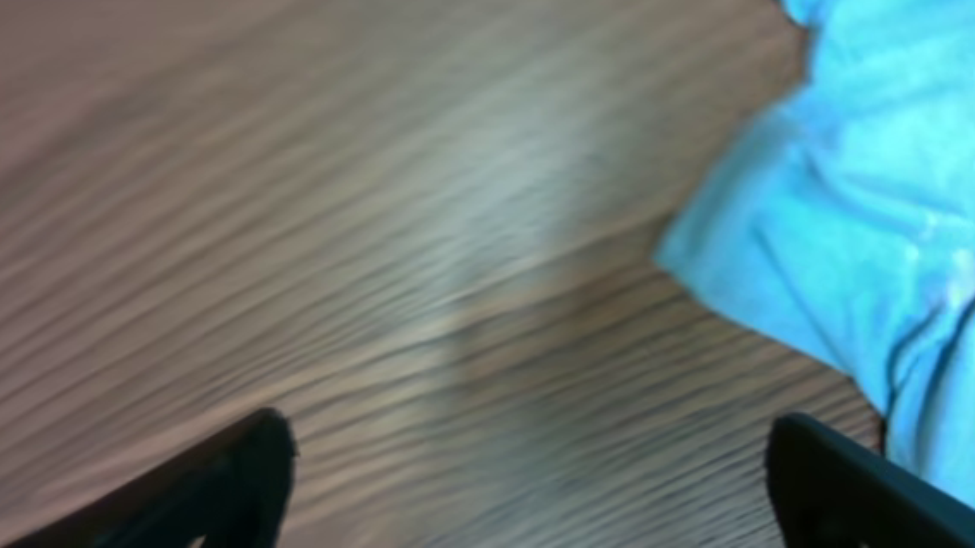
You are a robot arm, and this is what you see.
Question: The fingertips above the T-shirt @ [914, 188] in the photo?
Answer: no

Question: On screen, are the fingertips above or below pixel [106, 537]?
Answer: above

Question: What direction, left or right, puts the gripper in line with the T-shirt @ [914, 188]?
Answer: right

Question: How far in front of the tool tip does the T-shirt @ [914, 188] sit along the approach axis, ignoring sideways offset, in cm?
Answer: 9.4 centimetres

